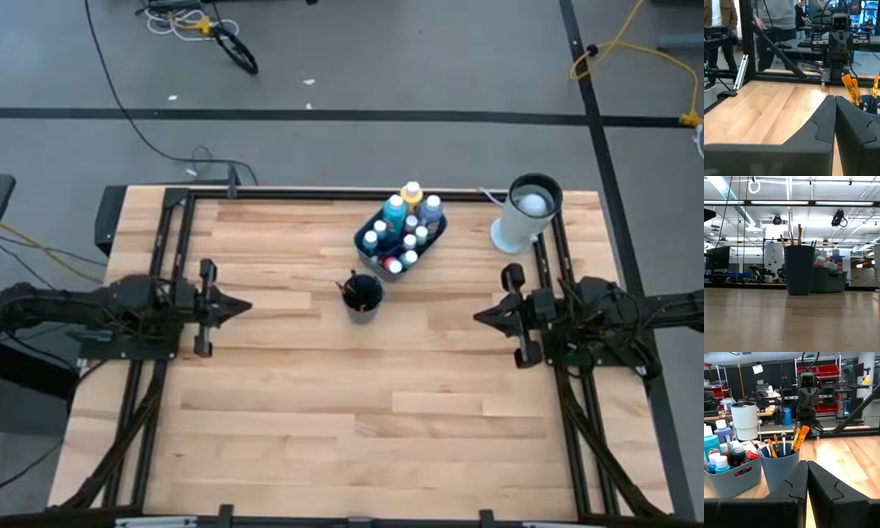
Input: For the log: distance between the person at pixel (717, 14) and the point at (876, 100)? Roughly is fine.
Output: Approx. 256 centimeters
Input: The person at pixel (717, 14) nearer to the lens than the point at (749, 32)? Yes or no?
Output: No
Input: Is the point at (876, 100) or is the point at (853, 172) the farther one from the camera?
Output: The point at (876, 100)
Input: I want the one farther from the camera, the point at (710, 94) or the point at (704, 42).
Output: The point at (710, 94)
